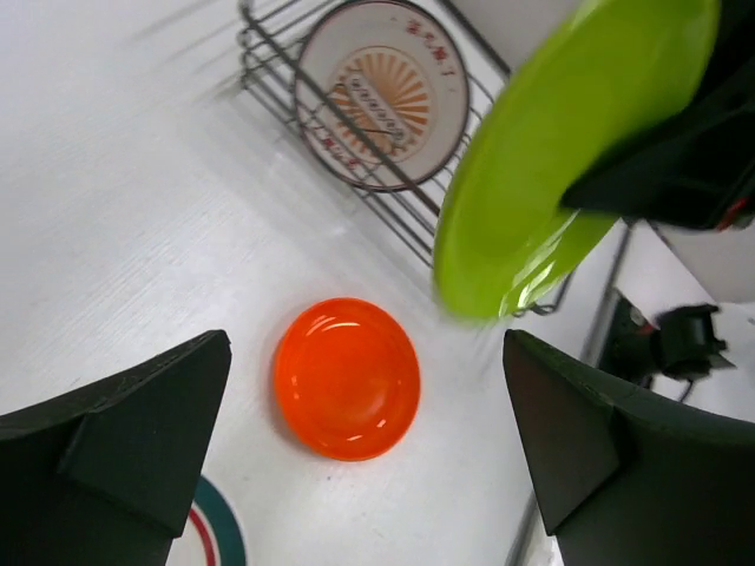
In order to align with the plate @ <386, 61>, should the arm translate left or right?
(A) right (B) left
A
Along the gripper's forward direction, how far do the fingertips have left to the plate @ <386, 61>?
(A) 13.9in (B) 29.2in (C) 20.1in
A
